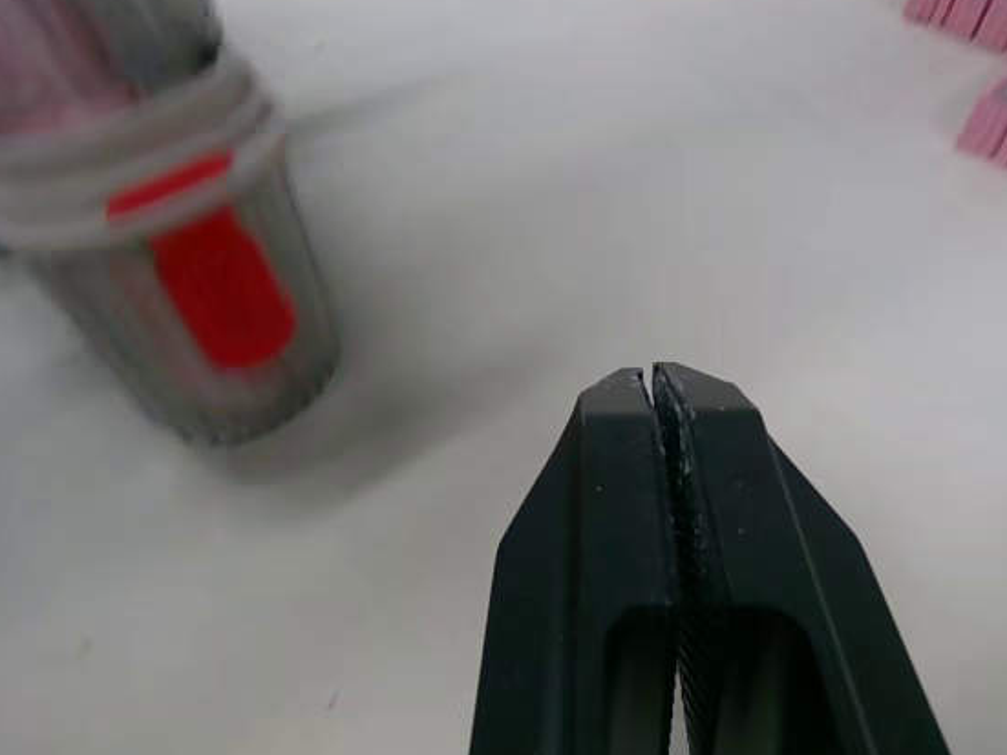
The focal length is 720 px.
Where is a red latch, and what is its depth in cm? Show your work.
Position in the image: (222, 284)
Edge pixels: (182, 317), (269, 264)
Span in the image = √((269 - 182)² + (317 - 264)²) = 102 px
Actual span ≈ 1.7 cm
Distance = focal length × actual span / span in the image = 720 × 1.7 / 102 = 12.0 cm
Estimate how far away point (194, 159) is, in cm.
11.0
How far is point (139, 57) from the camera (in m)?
0.105
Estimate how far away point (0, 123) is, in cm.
9.7
